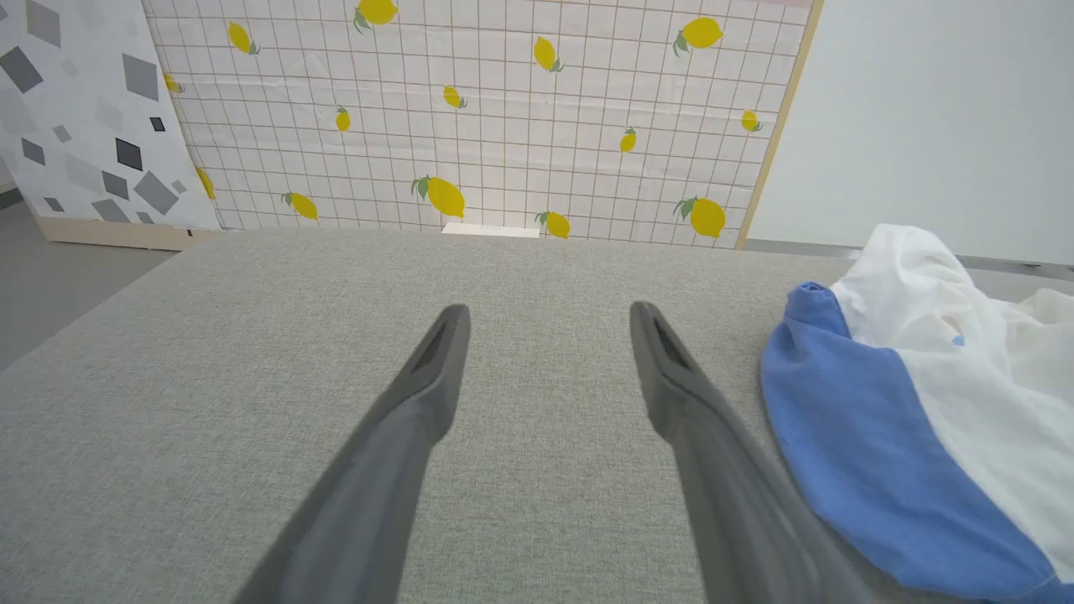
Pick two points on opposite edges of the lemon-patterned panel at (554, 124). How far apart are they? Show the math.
Actual size ≈ 125.0 cm
Edges: (182, 124), (782, 124)
Apparent size = 782 - 182 = 600 px
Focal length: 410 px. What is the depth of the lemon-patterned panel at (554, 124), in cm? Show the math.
Depth = focal length × actual size / apparent size = 410 × 125.0 / 600 = 85.4 cm
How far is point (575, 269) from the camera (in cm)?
36.4
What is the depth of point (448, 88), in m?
0.794
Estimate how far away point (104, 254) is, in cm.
100.2
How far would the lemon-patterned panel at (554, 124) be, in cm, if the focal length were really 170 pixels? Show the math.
Depth = focal length × actual size / apparent size = 170 × 125.0 / 600 = 35.4 cm
